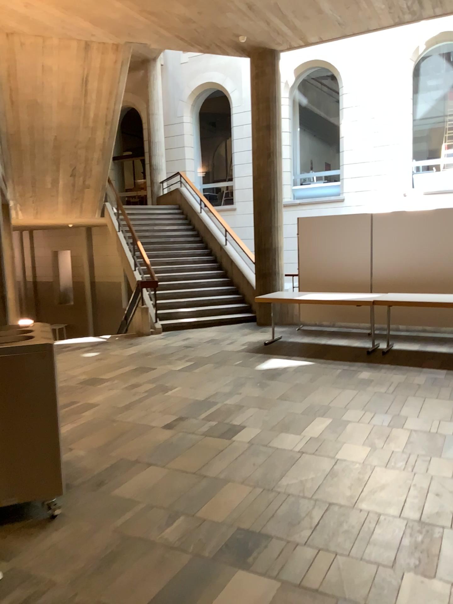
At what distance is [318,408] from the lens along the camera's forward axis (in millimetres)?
4461

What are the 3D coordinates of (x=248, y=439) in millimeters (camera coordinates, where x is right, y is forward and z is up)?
(171, 3855, -1104)

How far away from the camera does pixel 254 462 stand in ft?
11.3

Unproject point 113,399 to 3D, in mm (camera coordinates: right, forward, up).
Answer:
(-1107, 4941, -1020)

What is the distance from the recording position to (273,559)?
2396 mm

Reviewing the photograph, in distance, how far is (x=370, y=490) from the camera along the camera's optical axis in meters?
3.01

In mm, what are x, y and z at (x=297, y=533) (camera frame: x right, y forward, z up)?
(373, 2604, -1237)

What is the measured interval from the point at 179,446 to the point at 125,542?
1.23 m

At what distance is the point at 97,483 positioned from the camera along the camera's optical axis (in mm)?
3205

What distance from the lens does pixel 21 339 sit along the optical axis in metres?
3.01

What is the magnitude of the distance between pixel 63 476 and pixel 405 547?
84.0 inches

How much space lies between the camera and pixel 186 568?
2.34 metres

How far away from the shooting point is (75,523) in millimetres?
2740

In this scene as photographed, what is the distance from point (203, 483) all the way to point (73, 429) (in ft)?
4.93

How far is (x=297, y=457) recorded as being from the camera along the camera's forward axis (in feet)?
11.5
